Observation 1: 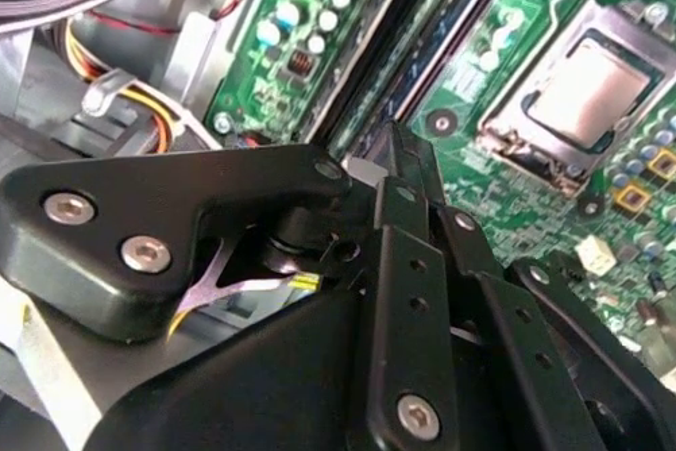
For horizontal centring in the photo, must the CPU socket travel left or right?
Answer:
Left
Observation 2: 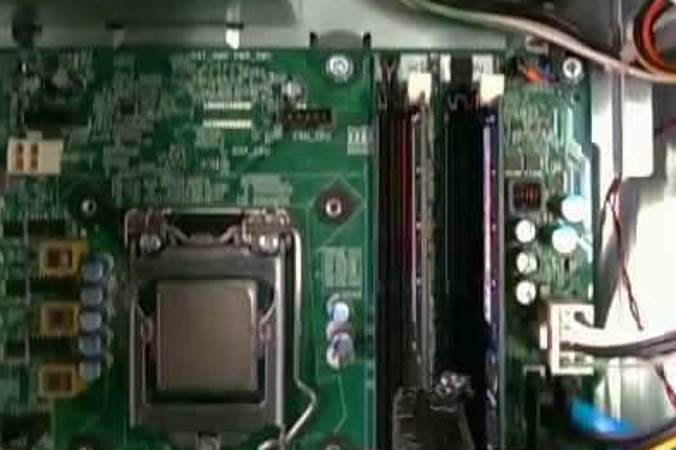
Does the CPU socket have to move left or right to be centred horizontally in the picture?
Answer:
Right
